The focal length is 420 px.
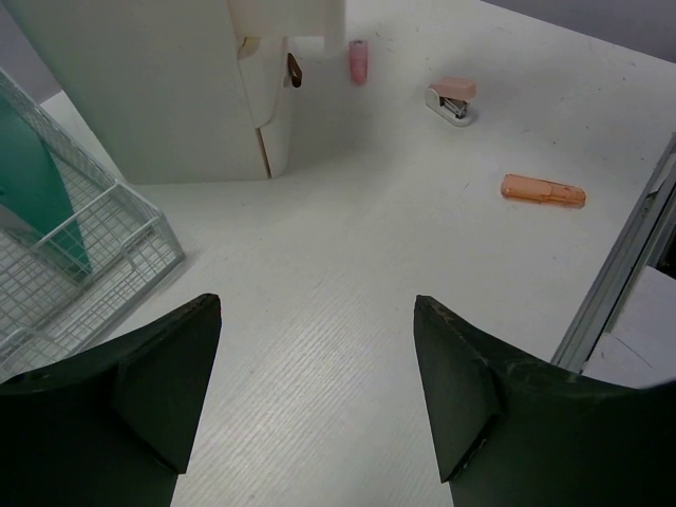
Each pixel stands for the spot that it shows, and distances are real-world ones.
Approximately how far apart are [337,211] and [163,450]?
1.208 ft

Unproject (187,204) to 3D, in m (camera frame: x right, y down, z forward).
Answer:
(-0.161, -0.060, 0.468)

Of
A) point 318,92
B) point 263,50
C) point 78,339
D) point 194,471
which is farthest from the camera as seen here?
point 318,92

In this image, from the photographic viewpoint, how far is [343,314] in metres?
0.391

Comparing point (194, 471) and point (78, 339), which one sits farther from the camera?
point (78, 339)

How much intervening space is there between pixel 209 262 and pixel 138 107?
16.4 cm

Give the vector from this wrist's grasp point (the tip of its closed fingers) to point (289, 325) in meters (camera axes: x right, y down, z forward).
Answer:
(-0.032, 0.047, 0.239)

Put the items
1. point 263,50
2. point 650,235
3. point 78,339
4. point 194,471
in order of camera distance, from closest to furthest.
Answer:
point 194,471
point 263,50
point 78,339
point 650,235

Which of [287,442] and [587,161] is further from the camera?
[587,161]

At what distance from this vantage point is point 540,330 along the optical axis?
37.3 centimetres

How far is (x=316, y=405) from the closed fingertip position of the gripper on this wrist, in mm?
228

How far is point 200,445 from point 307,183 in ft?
0.942

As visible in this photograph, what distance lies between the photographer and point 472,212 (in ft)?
1.449

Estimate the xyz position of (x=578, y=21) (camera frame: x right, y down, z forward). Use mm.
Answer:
(374, -355, 618)

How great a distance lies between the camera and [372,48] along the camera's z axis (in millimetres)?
598

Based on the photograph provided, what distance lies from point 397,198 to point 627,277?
237 mm

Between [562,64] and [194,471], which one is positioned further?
[562,64]

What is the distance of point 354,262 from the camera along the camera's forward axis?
0.419 meters

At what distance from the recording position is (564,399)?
0.175ft

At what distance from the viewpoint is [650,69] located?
54.4 cm

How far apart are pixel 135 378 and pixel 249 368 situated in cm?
29.4

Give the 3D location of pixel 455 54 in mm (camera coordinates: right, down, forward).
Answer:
(178, -287, 582)

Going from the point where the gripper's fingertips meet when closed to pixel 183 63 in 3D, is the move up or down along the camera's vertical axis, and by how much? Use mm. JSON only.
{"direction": "up", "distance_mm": 183}

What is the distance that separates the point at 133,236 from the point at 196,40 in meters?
0.172

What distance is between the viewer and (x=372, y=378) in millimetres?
359

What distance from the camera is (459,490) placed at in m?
0.096

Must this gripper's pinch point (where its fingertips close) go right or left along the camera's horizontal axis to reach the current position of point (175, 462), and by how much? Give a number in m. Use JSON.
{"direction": "left", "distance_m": 0.035}
